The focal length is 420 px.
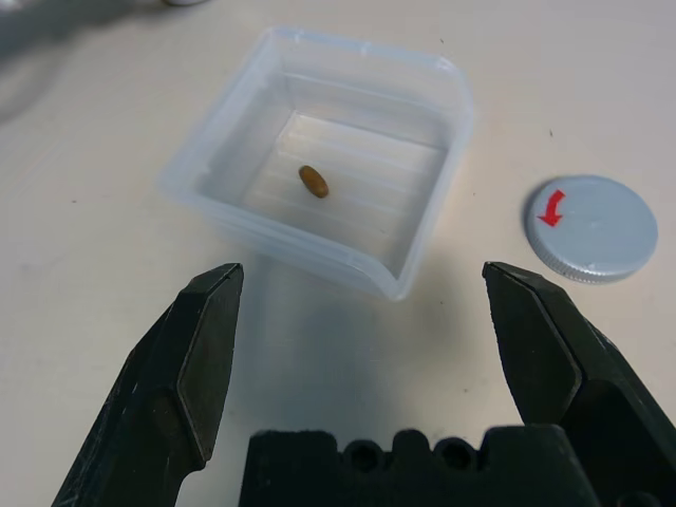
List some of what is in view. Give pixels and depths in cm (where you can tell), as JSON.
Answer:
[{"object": "clear plastic box", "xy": [327, 158]}, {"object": "brown medicine", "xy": [313, 180], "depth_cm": 16.6}, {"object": "flat round grey cap", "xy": [590, 227], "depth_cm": 14.0}]

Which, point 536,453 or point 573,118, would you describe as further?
point 573,118

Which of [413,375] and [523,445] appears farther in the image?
[413,375]

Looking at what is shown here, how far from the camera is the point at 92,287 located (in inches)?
6.70

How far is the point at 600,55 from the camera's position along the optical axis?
187mm

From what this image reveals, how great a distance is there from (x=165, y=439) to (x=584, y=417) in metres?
0.078

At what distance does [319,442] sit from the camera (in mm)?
60

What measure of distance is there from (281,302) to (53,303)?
0.319 ft

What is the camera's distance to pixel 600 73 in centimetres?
18.1

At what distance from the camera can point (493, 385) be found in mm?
128

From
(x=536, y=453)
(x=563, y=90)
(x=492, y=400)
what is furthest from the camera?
(x=563, y=90)

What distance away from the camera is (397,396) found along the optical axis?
0.131 m

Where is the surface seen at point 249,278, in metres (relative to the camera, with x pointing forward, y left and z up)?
(0.160, 0.031, -0.010)

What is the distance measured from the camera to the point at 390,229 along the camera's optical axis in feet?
0.527

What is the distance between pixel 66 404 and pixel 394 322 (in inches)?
4.75

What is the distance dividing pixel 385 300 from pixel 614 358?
78 millimetres

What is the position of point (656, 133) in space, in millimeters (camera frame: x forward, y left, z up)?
(162, -128, 47)

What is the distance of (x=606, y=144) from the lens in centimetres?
16.3
